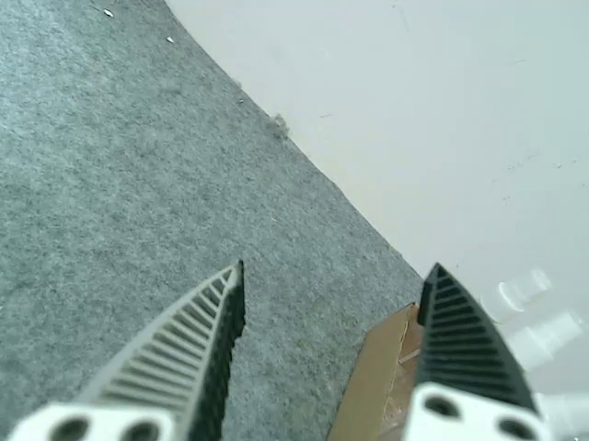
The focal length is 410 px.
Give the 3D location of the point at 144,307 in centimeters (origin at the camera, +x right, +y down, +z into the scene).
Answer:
(-8.4, 4.8, 23.3)

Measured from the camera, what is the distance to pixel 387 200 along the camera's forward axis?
1.568 feet

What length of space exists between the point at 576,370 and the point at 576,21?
36.0 cm

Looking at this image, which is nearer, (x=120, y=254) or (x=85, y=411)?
(x=85, y=411)

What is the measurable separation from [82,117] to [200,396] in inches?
11.12

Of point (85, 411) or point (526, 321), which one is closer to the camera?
point (85, 411)

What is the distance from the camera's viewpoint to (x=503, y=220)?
43.6 centimetres

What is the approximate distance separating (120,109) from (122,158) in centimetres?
5.8

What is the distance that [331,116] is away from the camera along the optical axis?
0.469 metres

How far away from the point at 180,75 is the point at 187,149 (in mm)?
119

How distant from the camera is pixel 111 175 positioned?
281 mm

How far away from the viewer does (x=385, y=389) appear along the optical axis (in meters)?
0.251

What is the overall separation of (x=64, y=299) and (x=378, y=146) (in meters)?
0.349

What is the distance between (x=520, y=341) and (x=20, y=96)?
0.344 metres

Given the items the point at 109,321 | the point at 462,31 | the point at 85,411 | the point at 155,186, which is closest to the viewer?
the point at 85,411

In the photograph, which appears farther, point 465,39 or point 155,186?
point 465,39

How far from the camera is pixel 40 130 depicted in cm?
26.9

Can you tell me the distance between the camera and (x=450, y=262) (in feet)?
1.556

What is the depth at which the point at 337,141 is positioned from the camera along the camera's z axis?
1.564ft

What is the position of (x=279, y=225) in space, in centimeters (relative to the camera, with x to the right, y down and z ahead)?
(-1.3, 0.3, 36.8)

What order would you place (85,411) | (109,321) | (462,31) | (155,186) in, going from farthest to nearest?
(462,31) > (155,186) > (109,321) > (85,411)

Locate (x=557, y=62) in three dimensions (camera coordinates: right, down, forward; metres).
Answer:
(0.235, -0.143, 0.370)

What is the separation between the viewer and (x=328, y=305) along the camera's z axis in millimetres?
339
